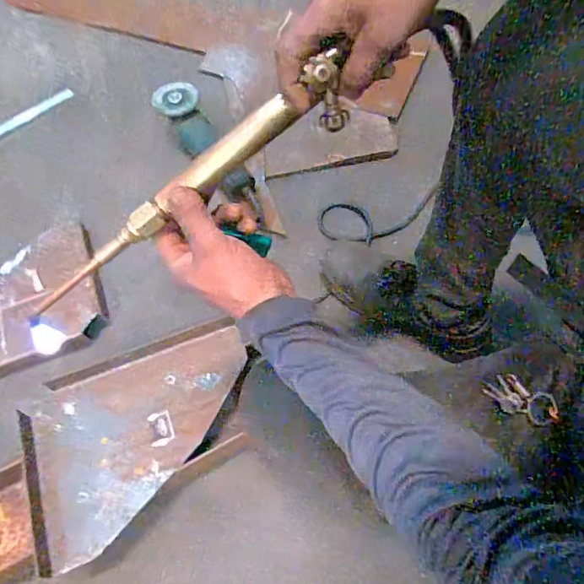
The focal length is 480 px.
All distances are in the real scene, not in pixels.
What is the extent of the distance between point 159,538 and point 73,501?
0.472 ft

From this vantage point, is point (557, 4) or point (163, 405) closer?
point (557, 4)

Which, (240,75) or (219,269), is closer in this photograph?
(219,269)

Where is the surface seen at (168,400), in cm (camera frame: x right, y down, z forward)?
(-18.1, 15.9, 70.4)

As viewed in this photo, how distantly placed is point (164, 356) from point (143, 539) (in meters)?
0.264

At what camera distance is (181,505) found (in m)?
0.719

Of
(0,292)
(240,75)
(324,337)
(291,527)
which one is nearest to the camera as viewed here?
(324,337)

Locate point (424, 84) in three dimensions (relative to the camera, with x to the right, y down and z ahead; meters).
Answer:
(0.131, -0.205, 0.477)

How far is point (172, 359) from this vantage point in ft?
2.394

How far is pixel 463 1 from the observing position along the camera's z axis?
38.5 centimetres

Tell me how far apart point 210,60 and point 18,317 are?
27.88 inches

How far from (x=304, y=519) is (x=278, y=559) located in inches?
2.56

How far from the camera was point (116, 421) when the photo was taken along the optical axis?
686 millimetres

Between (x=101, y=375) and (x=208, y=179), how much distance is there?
0.440m

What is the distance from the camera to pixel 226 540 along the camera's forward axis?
713mm

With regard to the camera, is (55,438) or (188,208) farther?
(55,438)

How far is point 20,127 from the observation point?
1051 mm

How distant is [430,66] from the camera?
0.456 m

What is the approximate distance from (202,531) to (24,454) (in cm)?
27.3

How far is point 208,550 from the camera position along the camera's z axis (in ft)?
2.312

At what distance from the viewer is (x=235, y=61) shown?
1.094 metres

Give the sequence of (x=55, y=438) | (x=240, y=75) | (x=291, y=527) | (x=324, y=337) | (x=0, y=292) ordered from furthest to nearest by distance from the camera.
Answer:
1. (x=240, y=75)
2. (x=0, y=292)
3. (x=291, y=527)
4. (x=55, y=438)
5. (x=324, y=337)

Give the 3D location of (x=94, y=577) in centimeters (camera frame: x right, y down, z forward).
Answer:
(-27.9, 40.2, 67.8)
